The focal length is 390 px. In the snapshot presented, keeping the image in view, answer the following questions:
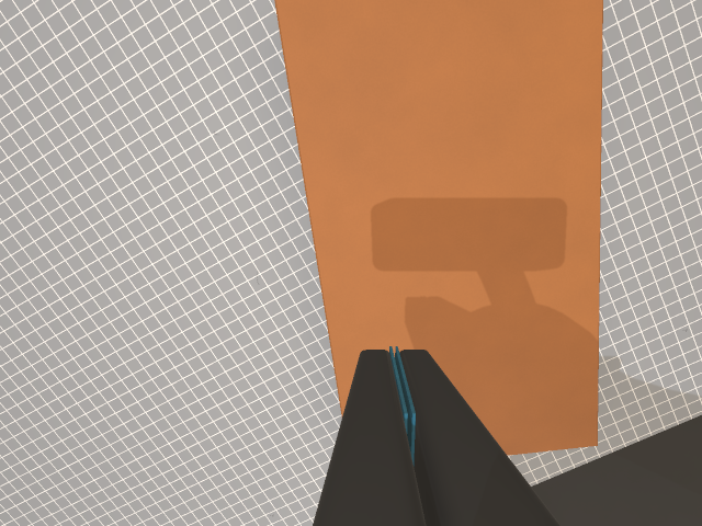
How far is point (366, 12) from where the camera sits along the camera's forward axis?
0.559ft

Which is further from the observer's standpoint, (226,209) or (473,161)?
(226,209)

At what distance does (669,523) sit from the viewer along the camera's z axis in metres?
0.487

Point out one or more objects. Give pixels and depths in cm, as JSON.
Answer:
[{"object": "box", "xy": [459, 196], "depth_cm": 18.9}]

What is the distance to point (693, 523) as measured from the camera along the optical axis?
47.5 cm

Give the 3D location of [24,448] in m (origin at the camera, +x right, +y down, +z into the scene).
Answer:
(-0.222, 0.127, 0.264)

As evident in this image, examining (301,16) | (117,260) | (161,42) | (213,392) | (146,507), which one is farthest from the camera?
(146,507)

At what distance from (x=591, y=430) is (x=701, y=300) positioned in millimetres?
106

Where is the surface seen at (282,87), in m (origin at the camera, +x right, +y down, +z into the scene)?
(-0.037, -0.095, 0.209)

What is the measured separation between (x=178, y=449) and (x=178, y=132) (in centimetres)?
20.6

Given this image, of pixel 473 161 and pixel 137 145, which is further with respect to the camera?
pixel 137 145

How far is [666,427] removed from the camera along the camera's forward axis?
0.255m

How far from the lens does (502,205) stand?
7.45 inches

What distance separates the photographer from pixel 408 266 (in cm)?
19.7

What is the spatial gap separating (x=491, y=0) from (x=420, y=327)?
0.155 metres

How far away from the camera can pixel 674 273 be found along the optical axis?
23.1 centimetres

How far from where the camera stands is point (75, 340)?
24.4 cm

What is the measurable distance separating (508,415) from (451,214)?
119 millimetres
